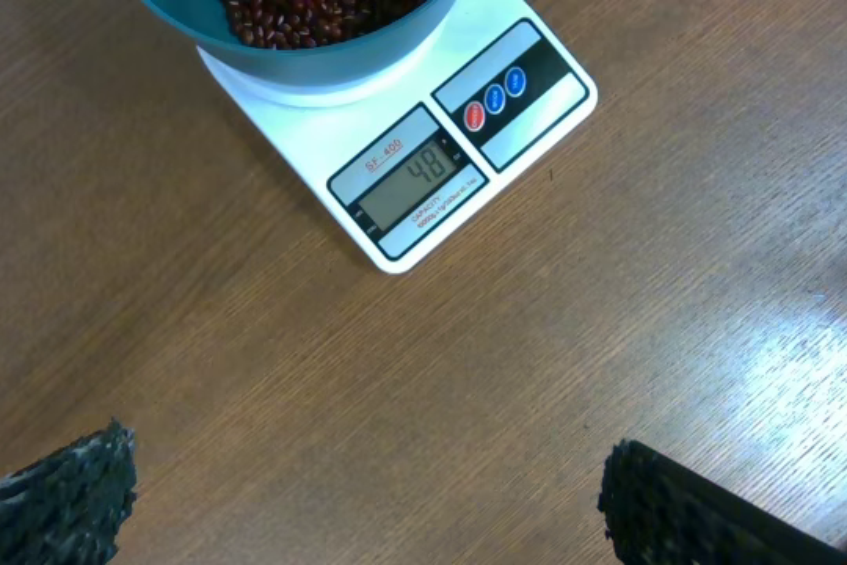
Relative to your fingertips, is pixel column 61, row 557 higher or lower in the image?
lower
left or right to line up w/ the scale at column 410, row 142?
right
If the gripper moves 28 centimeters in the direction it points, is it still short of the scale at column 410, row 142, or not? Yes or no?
no
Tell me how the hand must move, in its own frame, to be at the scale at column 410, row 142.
right by 1.8 centimeters, up by 2.1 centimeters, forward by 20.3 centimeters
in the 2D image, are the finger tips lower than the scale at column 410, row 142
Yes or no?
yes
